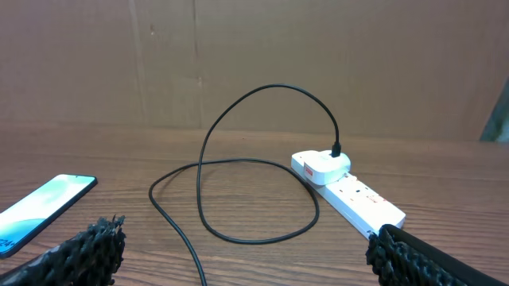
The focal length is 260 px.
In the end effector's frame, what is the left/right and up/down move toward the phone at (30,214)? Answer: Left 0.305m, down 0.165m
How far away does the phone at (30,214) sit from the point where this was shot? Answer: About 0.350m
